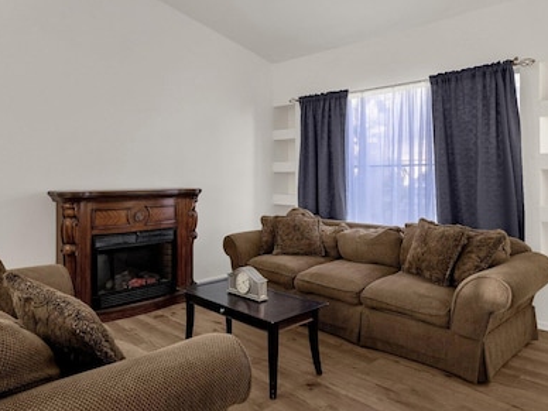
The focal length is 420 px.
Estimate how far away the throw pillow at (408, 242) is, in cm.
365.6
